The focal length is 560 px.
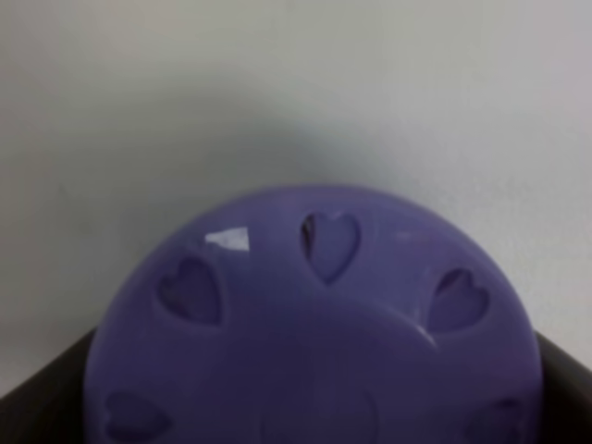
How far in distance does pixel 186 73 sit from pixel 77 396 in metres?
0.09

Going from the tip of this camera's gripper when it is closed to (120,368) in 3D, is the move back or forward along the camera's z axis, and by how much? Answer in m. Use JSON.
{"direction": "back", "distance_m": 0.038}

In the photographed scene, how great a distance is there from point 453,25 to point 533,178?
0.05 metres

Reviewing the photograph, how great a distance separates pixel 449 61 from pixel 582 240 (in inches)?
2.38

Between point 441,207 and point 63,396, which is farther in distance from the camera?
point 441,207

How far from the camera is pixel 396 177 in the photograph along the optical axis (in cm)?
14.9

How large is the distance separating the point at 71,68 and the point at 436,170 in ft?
0.32

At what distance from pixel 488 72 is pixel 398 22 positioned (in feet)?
0.09

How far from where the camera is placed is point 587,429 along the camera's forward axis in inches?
3.69

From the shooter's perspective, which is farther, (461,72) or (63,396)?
(461,72)

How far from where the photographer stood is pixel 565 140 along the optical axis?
0.15 meters

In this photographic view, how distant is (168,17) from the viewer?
0.465ft

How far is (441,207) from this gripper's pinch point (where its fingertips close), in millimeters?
58

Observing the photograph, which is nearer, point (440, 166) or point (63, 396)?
point (63, 396)

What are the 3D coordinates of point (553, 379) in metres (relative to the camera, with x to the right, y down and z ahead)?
(0.047, 0.028, 0.102)

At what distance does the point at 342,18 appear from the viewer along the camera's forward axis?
14.5 centimetres

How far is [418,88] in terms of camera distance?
0.484ft

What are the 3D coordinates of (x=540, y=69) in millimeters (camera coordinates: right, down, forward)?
(65, -41, 149)

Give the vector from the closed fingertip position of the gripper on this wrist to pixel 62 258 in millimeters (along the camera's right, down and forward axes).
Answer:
(-63, -22, 23)

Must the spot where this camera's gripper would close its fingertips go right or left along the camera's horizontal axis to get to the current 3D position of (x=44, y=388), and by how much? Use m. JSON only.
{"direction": "left", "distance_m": 0.044}

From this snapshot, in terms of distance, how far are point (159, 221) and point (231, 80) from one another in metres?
0.04

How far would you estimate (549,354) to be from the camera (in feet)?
0.35

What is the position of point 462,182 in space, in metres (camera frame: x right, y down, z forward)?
(0.045, -0.011, 0.149)

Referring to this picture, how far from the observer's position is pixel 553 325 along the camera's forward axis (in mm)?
154

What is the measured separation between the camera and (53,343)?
0.14m
